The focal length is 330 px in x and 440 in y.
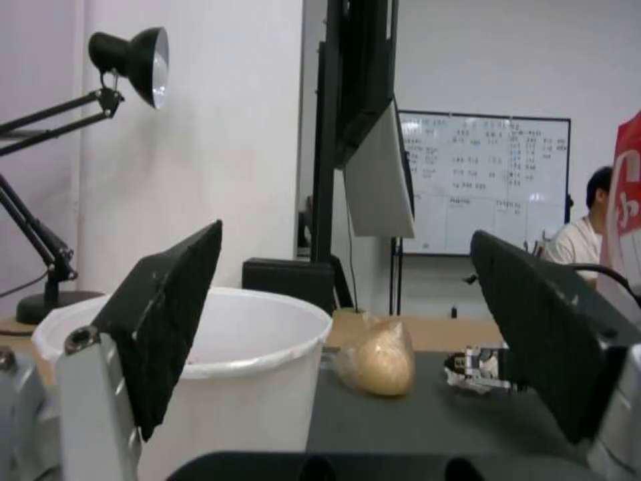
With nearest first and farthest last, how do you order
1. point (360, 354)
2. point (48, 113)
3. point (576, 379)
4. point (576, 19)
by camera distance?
point (576, 379) → point (360, 354) → point (48, 113) → point (576, 19)

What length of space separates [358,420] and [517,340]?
10.81 inches

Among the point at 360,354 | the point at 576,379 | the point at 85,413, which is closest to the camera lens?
the point at 85,413

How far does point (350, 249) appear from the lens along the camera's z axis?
9.942ft

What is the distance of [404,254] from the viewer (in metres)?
2.973

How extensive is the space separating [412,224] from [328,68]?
3.607ft

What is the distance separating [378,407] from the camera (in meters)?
0.376

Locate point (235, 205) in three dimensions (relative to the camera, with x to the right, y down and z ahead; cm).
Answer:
(-21.5, -6.9, 82.9)

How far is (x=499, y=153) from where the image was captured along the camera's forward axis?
9.738 feet

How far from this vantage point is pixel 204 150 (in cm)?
82.4

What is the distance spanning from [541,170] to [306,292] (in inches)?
123.98

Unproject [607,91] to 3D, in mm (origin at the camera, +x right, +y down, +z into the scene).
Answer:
(2707, -1058, 3022)

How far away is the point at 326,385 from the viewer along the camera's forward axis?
42.4cm

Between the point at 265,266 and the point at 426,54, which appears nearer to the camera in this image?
the point at 265,266

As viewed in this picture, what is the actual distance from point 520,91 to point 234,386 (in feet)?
11.844

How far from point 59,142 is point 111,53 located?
0.268m

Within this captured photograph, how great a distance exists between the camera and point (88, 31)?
801mm

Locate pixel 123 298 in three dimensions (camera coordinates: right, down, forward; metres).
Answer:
(-0.049, 0.011, 0.081)

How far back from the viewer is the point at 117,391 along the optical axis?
68 millimetres

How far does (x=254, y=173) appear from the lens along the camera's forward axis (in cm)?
83.1

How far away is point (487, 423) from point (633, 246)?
0.776 ft

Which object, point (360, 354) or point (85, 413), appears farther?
point (360, 354)

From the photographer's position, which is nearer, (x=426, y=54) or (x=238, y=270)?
(x=238, y=270)
